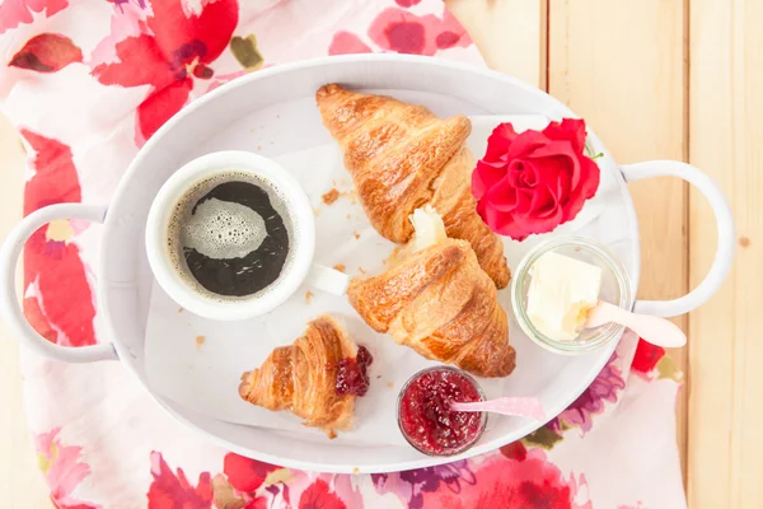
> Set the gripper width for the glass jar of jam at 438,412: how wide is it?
Probably around 50 mm.
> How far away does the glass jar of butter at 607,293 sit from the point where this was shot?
Approximately 630 mm.
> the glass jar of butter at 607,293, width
Probably around 67 mm.
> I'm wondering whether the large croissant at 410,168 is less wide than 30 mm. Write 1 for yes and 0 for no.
0
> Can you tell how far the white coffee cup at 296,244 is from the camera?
About 621 mm.
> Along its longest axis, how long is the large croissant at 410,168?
Around 150 mm, longest side.
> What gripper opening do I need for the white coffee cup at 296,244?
Something like 93 mm.
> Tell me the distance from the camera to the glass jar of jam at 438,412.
I'd say 627 mm.
